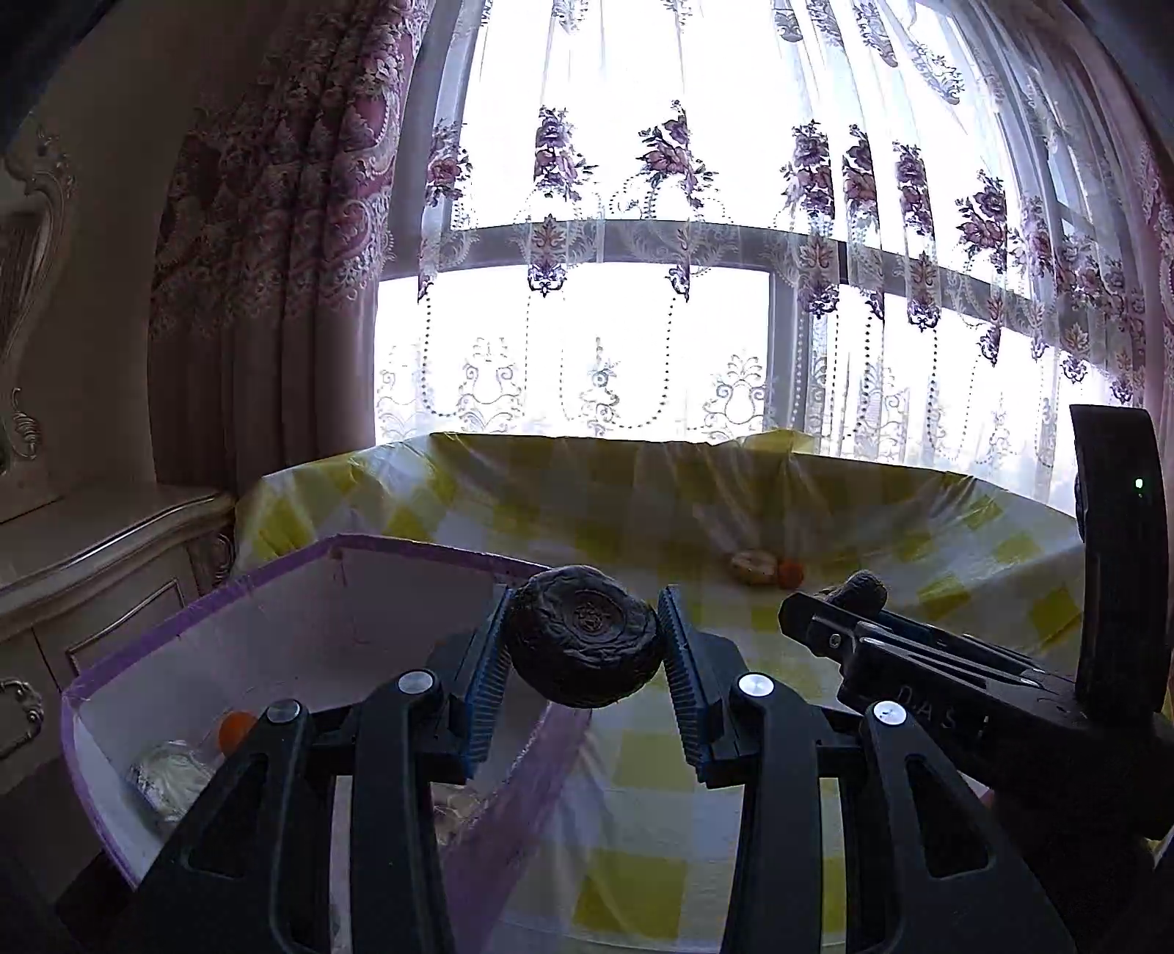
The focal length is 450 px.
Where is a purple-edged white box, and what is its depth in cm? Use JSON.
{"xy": [221, 624], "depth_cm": 24.3}
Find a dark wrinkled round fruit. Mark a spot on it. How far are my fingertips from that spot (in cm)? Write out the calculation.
Where the fingertips would meet: at (589, 605), depth ≈ 13.1 cm
Dark wrinkled round fruit: at (583, 637), depth ≈ 10.1 cm
Forward = object depth − fingertip depth = 10.1 − 13.1 = -3.0 cm
Right of the fingertips ≈ -0.1 cm
Down from the fingertips ≈ 0.0 cm
Total distance = √(forward² + right² + down²) = √((-3.0)² + (-0.1)² + 0.0²) = 3.0 cm
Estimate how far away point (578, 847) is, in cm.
20.8
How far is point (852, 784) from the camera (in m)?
0.057
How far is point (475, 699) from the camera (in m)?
0.075
